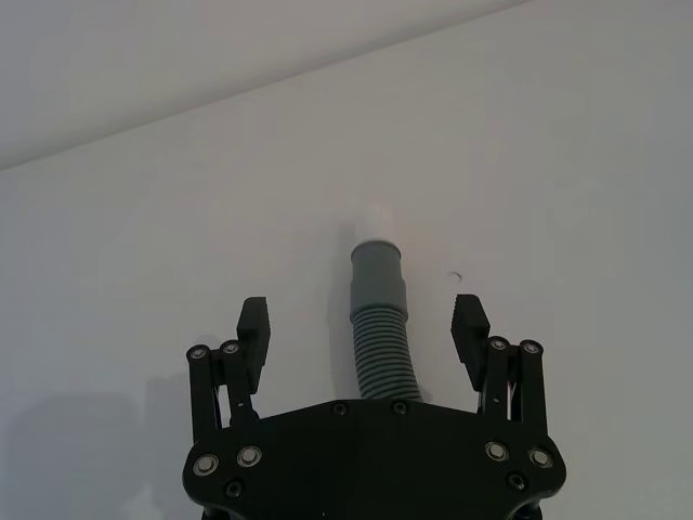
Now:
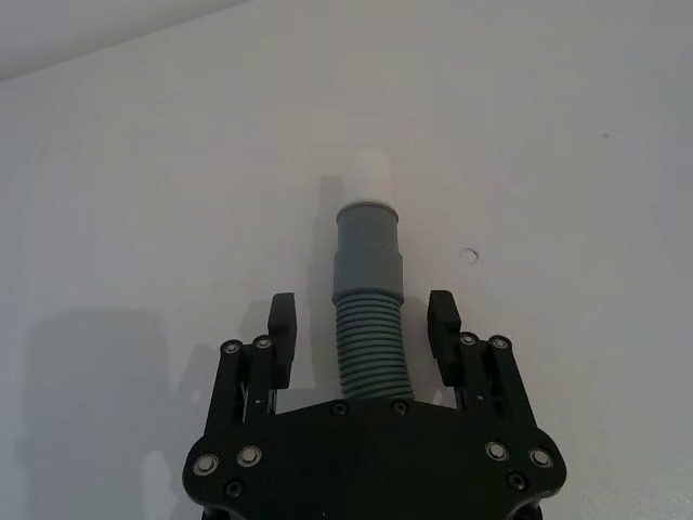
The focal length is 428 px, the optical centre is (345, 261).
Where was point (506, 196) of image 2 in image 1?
[481, 242]
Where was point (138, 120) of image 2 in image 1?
[180, 190]
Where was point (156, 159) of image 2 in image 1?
[196, 220]
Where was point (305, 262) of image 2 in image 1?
[322, 298]
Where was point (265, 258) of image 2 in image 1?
[289, 296]
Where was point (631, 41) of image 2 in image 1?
[573, 123]
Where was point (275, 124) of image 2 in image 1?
[294, 190]
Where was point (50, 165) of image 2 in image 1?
[107, 226]
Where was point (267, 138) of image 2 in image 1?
[288, 201]
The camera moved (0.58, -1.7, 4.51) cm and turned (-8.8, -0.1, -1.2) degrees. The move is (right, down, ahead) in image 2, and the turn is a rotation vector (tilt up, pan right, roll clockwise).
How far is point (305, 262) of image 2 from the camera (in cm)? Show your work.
Match in image 1: (322, 298)
Lens distortion: small
Corrected for the turn = (322, 298) rotated by (8.8, 0.1, 1.2) degrees = (323, 232)
Shift in y = 232 - 262 = -30 px
Pixels from centre = 232 - 261 = -29 px
Depth = (focal length · move down - pixels from centre · move ahead) / shift = (428 · (-1.7) - (-29) · 4.51) / (-30) = (-727.6 - (-130.79)) / (-30) = -596.81 / (-30) = 19.9 cm
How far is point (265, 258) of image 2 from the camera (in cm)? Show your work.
Match in image 1: (289, 296)
Lens distortion: small
Corrected for the turn = (289, 296) rotated by (8.8, 0.1, 1.2) degrees = (290, 229)
Shift in y = 229 - 258 = -29 px
Pixels from centre = 229 - 261 = -32 px
Depth = (focal length · move down - pixels from centre · move ahead) / shift = (428 · (-1.7) - (-32) · 4.51) / (-29) = (-727.6 - (-144.32)) / (-29) = -583.28 / (-29) = 20.1 cm
